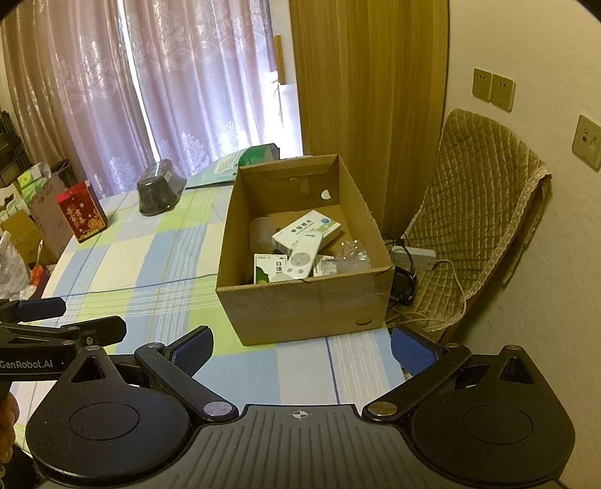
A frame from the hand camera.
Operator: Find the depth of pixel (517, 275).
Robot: 59.0 cm
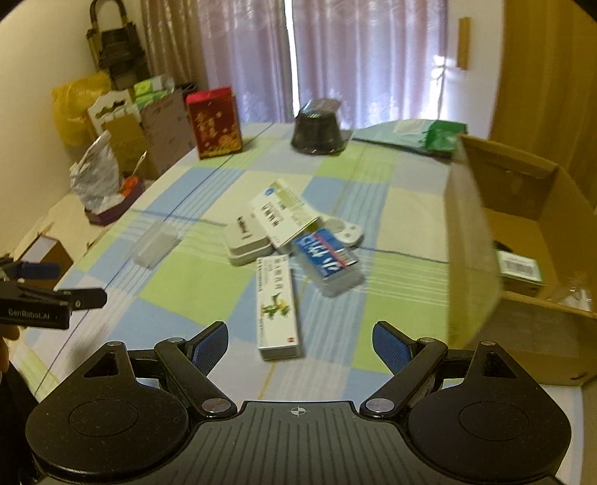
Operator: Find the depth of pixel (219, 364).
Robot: 26.8 cm
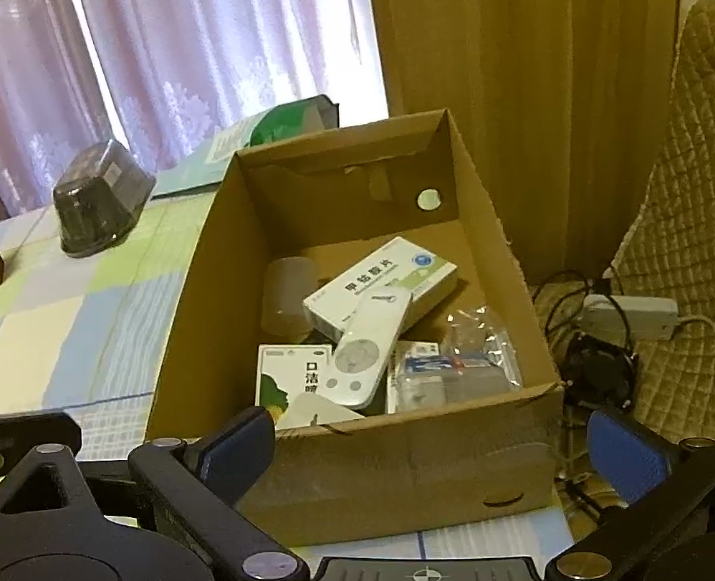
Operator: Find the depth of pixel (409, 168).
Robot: 50.8 cm
